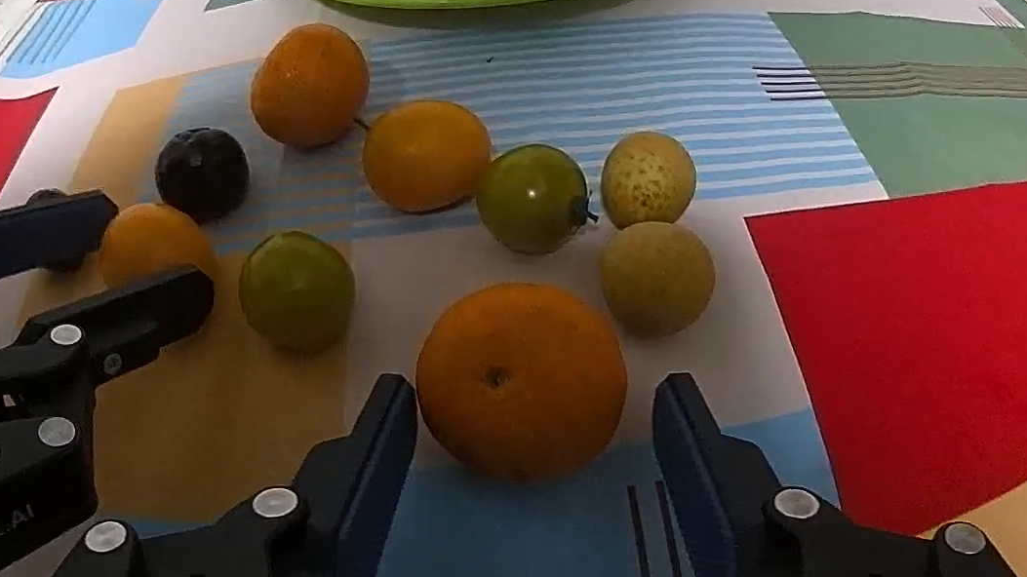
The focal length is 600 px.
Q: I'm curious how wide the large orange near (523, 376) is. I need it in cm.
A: 4.0 cm
